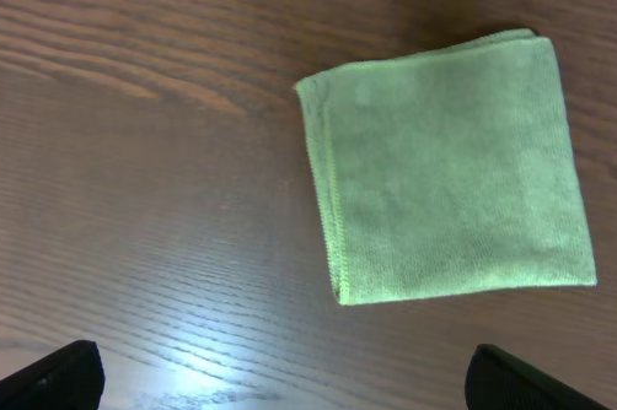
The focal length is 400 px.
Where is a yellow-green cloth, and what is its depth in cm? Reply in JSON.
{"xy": [439, 145], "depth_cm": 24.2}
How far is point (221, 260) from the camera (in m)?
0.269
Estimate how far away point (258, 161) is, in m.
0.267
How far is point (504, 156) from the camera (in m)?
0.235
